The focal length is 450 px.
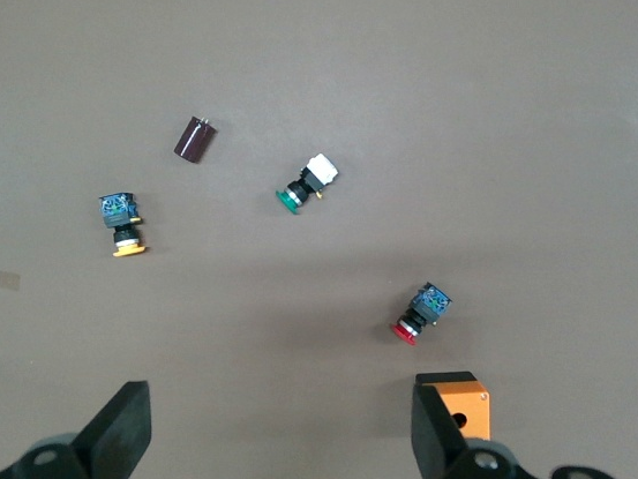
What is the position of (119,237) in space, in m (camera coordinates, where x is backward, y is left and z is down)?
(-0.556, 0.251, -0.003)

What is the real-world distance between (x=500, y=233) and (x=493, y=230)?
1.0 centimetres

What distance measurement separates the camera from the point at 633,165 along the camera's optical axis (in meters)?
0.570

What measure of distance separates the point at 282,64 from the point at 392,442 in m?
0.526

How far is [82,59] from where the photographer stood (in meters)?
0.558

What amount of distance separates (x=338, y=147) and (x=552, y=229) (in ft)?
0.976

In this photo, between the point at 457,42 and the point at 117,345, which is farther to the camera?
the point at 117,345

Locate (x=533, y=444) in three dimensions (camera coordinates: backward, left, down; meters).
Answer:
(-0.617, -0.295, 0.283)

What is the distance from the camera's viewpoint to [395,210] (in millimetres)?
579

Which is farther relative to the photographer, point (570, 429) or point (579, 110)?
point (570, 429)

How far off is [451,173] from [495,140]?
69 millimetres

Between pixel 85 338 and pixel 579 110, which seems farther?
pixel 85 338

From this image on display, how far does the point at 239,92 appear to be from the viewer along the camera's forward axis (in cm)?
56.2

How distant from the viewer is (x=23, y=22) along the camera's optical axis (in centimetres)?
55.3

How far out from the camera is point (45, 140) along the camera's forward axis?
0.571 m

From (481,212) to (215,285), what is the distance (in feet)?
1.187

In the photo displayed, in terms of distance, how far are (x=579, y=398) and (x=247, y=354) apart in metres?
0.455

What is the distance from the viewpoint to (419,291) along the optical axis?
0.591 m

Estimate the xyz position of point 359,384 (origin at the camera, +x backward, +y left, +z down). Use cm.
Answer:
(-60.8, -5.5, 19.7)

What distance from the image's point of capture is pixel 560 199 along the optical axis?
1.889 ft

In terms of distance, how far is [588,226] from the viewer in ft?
1.903
